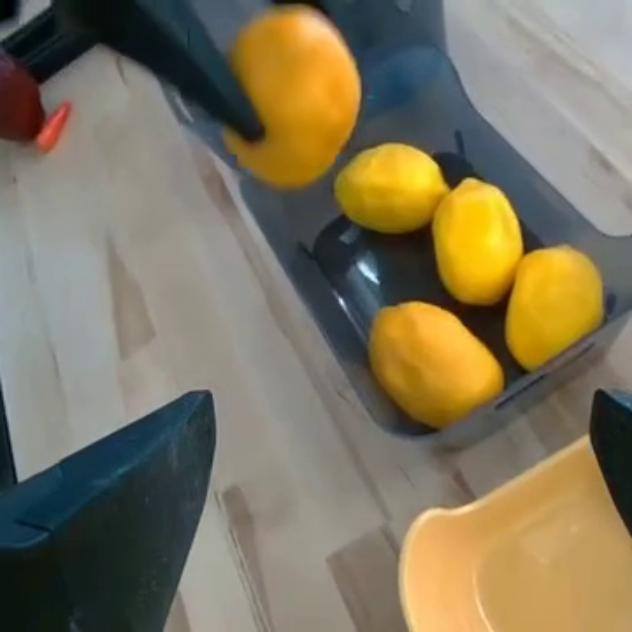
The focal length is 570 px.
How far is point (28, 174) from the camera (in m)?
0.522
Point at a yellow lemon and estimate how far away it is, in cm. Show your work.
Position in the image: (476, 227)
Opposite edges: (470, 177), (485, 305)
Span in the image = √((485 − 470)² + (305 − 177)²) = 129 px
Real span ≈ 7.1 cm
Distance from the camera = focal length × real span / span in the image = 570 × 7.1 / 129 = 31.4 cm
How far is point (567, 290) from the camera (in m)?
0.274
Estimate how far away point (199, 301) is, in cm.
40.5
